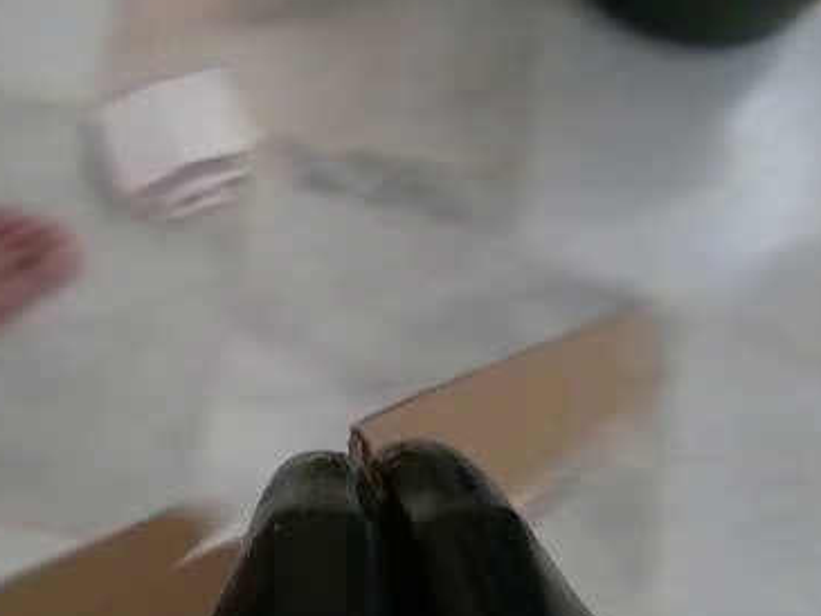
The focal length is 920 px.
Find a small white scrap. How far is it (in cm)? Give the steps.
Pixel: (181, 138)
Opposite edges: (109, 169), (250, 122)
Apparent size = sqrt((250 - 109)**2 + (169 - 122)**2) = 149 px
Real size ~ 11.5 cm
Distance from the camera = focal length * real size / apparent size = 920 * 11.5 / 149 = 71.0 cm
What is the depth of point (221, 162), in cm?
68.9
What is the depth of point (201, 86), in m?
0.718
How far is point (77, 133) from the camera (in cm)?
73.8
